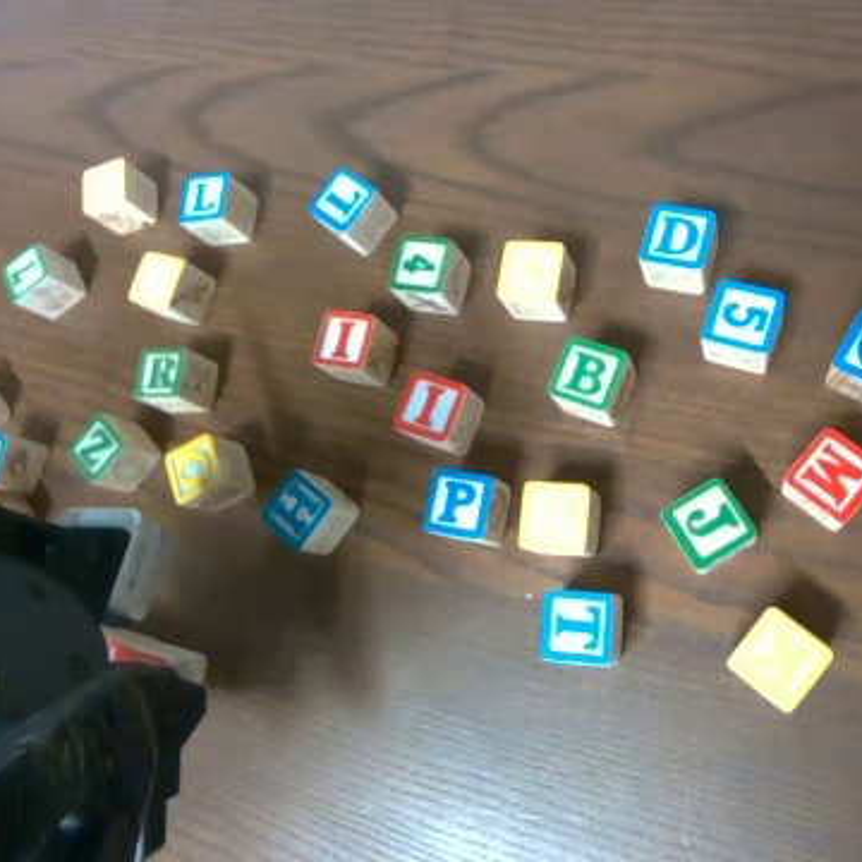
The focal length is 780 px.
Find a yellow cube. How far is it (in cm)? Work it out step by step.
Pixel: (781, 659)
Endpoints: (757, 689), (803, 628)
Size in the image = sqrt((803 - 757)**2 + (689 - 628)**2) = 76 px
Real size ~ 3.0 cm
Depth = focal length * real size / size in the image = 780 * 3.0 / 76 = 30.8 cm
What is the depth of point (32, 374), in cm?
49.1
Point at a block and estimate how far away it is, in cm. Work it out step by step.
Pixel: (836, 477)
Endpoints: (807, 511), (858, 447)
Size in the image = sqrt((858 - 807)**2 + (511 - 447)**2) = 82 px
Real size ~ 3.3 cm
Depth = focal length * real size / size in the image = 780 * 3.3 / 82 = 31.4 cm
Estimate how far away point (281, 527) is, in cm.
38.2
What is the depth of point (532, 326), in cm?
40.2
